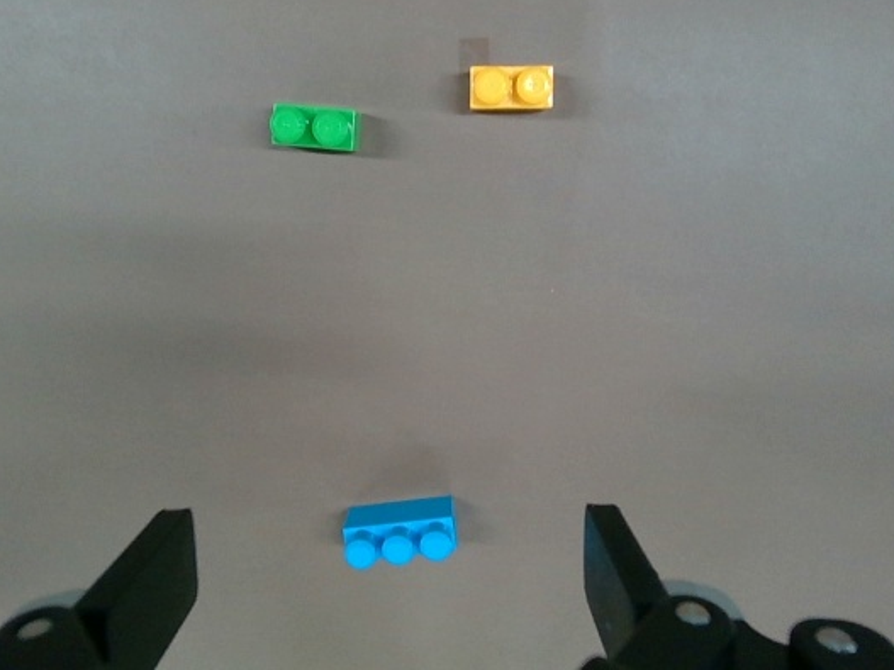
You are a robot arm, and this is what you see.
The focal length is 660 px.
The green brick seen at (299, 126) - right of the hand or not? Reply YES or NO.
NO
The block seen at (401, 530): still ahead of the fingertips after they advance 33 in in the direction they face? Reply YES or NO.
NO
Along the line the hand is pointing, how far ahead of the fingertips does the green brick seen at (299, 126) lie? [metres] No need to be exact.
0.33 m
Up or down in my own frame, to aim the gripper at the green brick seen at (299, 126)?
up
